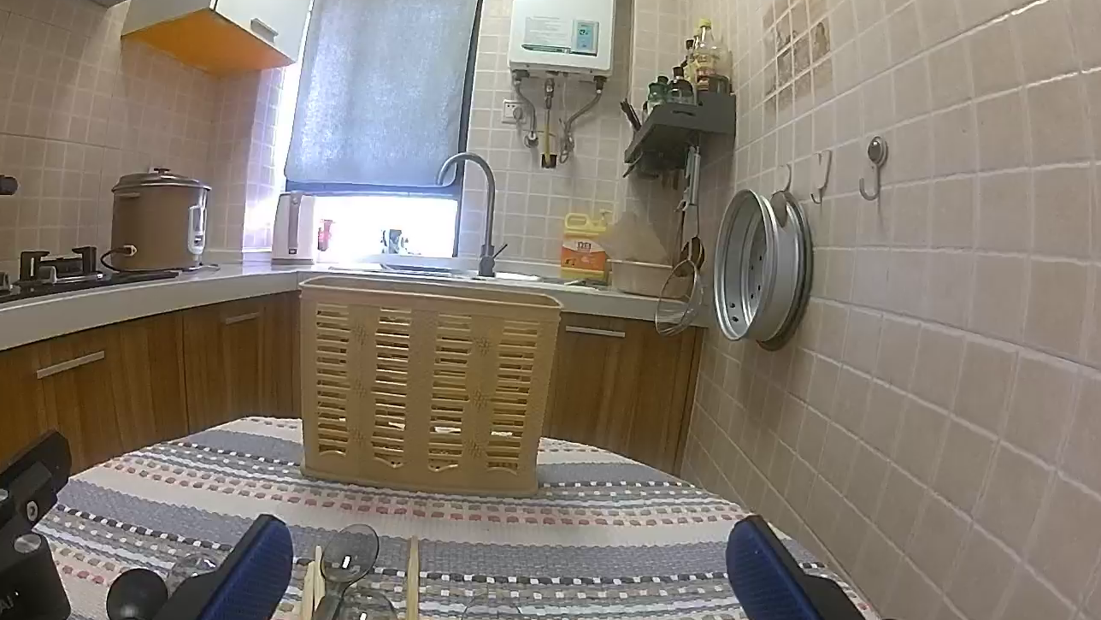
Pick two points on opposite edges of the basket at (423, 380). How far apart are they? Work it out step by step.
True size ≈ 17.8 cm
Edges: (301, 374), (546, 397)
Apparent size = √((546 - 301)² + (397 - 374)²) = 246 px
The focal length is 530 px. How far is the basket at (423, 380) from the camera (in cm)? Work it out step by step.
Depth = focal length × true size / apparent size = 530 × 17.8 / 246 = 38.3 cm
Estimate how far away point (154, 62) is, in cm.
110.3
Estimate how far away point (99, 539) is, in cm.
24.4
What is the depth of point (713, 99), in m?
1.00
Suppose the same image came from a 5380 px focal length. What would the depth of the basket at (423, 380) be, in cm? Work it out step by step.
Depth = focal length × true size / apparent size = 5380 × 17.8 / 246 = 389.3 cm
